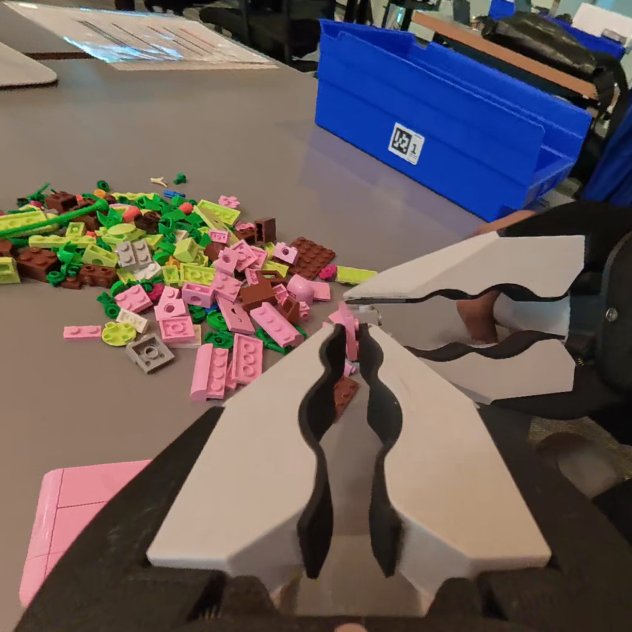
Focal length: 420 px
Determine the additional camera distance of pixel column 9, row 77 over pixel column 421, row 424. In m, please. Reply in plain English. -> The gap is 0.357 meters.
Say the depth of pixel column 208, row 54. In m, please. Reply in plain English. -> Estimated at 0.676 meters.
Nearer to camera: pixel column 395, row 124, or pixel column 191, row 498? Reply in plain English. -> That would be pixel column 191, row 498.
